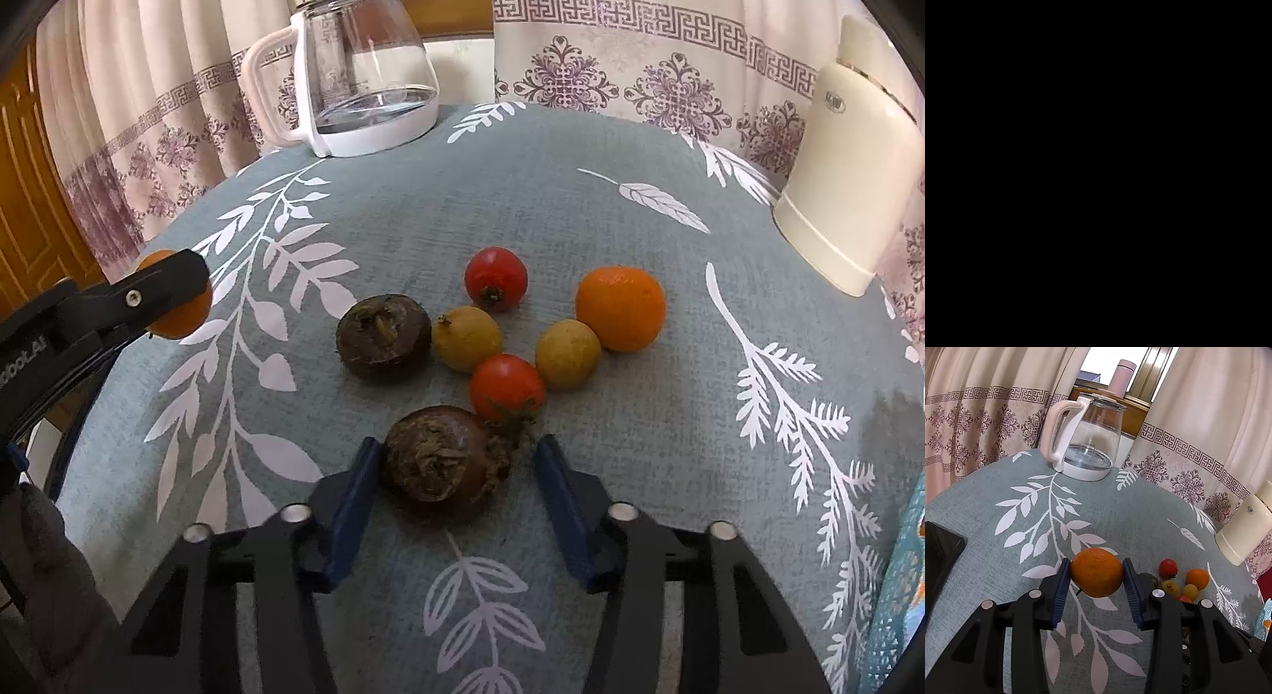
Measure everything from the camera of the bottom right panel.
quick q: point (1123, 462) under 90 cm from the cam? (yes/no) yes
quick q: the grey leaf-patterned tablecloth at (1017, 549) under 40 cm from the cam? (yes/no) yes
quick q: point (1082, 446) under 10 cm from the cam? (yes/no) no
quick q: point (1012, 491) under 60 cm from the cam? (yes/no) yes
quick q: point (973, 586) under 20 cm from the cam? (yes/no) yes
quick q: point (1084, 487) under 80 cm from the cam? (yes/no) yes
